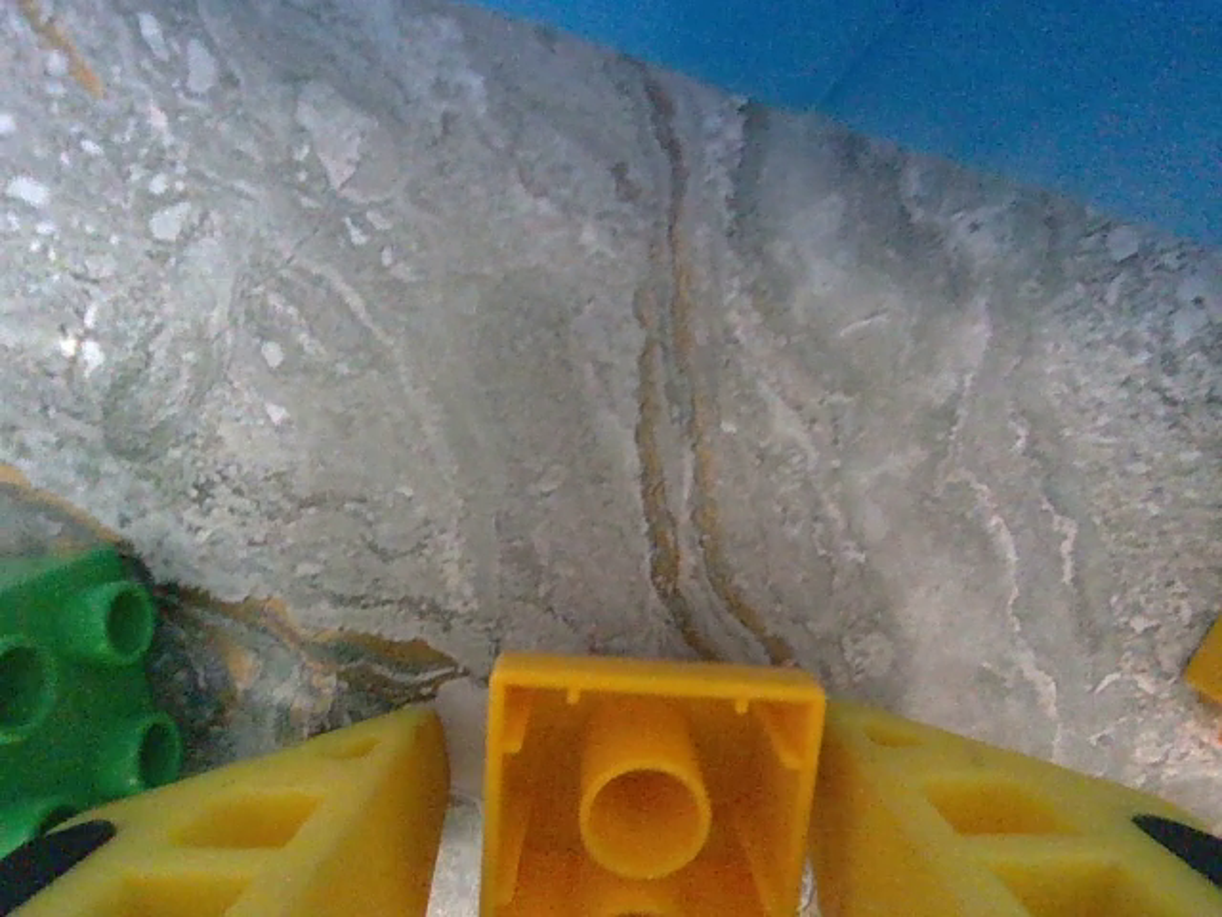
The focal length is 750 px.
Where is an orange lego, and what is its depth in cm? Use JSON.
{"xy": [621, 746], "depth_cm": 7.4}
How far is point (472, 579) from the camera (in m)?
0.091
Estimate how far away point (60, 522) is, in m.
0.089
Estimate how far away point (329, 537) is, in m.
0.090
